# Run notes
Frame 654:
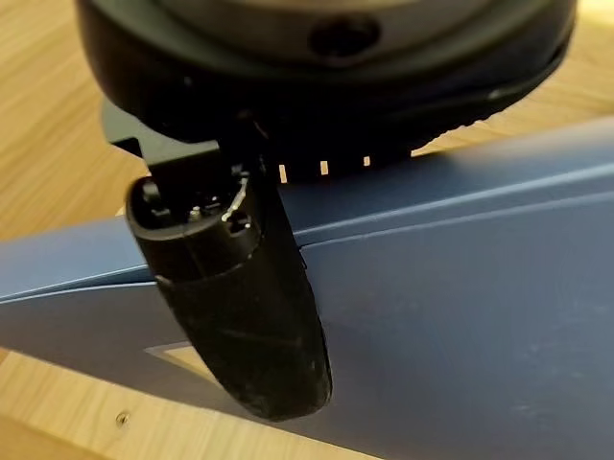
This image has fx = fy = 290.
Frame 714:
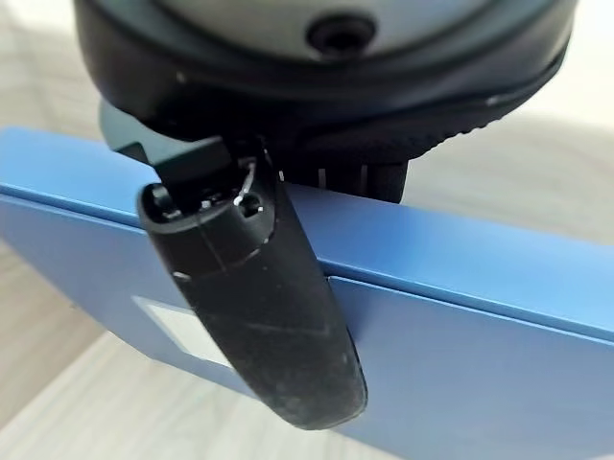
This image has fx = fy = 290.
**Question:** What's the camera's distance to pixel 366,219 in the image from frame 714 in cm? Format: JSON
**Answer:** {"answer_cm": 8.5}

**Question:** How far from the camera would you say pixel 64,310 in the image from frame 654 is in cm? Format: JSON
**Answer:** {"answer_cm": 9.4}

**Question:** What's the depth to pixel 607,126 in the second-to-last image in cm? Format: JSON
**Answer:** {"answer_cm": 7.4}

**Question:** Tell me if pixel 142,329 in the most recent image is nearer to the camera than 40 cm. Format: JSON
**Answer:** {"answer": true}

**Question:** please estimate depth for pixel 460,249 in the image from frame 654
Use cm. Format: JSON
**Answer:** {"answer_cm": 7.6}

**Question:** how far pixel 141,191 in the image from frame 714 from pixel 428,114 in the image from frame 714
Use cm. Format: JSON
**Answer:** {"answer_cm": 5.8}

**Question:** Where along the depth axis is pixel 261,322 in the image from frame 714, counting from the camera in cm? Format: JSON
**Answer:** {"answer_cm": 6.5}

